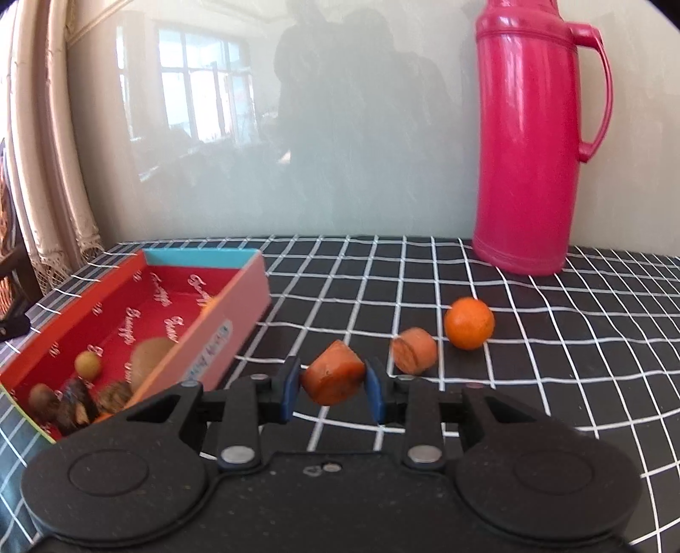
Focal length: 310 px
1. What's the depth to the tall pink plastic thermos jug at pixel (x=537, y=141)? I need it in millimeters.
about 253 mm
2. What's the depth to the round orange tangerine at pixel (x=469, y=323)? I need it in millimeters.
about 216 mm
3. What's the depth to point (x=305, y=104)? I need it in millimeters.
about 399 mm
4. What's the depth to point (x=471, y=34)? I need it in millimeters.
about 290 mm
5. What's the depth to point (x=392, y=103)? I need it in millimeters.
about 373 mm
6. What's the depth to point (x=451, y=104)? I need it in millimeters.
about 352 mm
